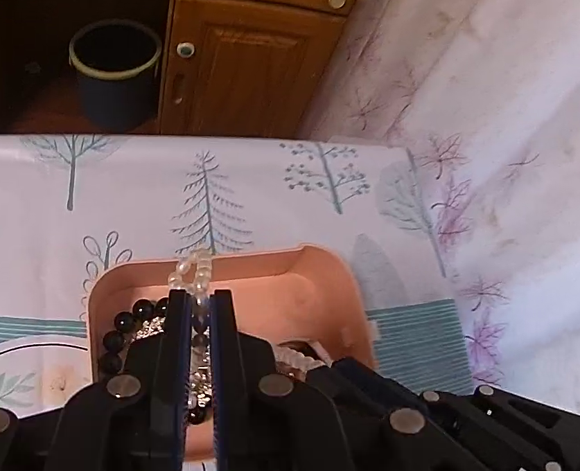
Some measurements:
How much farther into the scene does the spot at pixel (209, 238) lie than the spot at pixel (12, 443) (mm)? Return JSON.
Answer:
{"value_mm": 267}
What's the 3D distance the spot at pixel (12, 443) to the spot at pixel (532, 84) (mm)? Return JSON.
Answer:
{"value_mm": 527}
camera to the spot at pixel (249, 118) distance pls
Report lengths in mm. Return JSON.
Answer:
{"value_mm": 963}
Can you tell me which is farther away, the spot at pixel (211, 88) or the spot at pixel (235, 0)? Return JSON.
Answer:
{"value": "spot at pixel (211, 88)"}
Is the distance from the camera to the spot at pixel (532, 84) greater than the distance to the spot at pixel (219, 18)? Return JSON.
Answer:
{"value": false}
